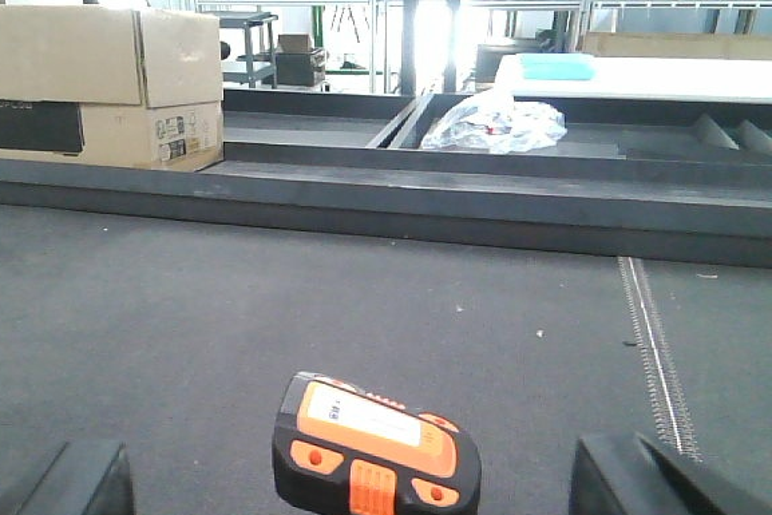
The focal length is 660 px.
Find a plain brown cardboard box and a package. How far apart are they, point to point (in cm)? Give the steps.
Plain brown cardboard box: pixel (3, 56), depth ≈ 99.6 cm
Package: pixel (494, 123), depth ≈ 159.5 cm
Difference in the image plane ≈ 87.2 cm
Depth difference = 159.5 - 99.6 = 59.9 cm
Straight-line distance = √(difference in the image plane² + depth difference²) = √(87.2² + 59.9²) = 105.8 cm
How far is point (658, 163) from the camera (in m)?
1.056
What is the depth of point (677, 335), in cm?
70.2
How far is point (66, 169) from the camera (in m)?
1.038
